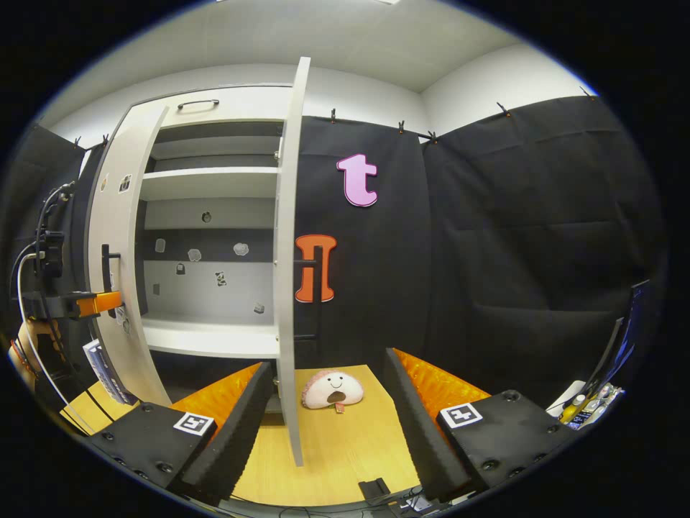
Prompt: The spot at pixel (x=246, y=273) — depth? Roughly is fine.
Response: roughly 738 millimetres

Prompt: From the camera, how far is the spot at pixel (x=172, y=275)? Roughly is fine.
Response: roughly 639 millimetres

Prompt: How far off is the spot at pixel (x=243, y=283) from whoever took this picture? Roughly is fine.
Response: roughly 736 millimetres

Prompt: I want to know how far the spot at pixel (x=261, y=285) is from the camera. Roughly is fine.
Response: roughly 758 millimetres

Prompt: Compute the depth of the spot at pixel (x=450, y=335) in camera coordinates. Roughly is fine.
Response: roughly 1069 millimetres

Prompt: Give me the range from the camera to the spot at pixel (x=349, y=162). Roughly is fine.
Response: roughly 996 millimetres

Prompt: What distance separates the spot at pixel (x=331, y=106) from the camera? Roughly is fine.
Response: roughly 1067 millimetres

Prompt: Say how far the spot at pixel (x=331, y=106) is from the spot at pixel (x=349, y=162). Roughly is fine.
Response: roughly 503 millimetres

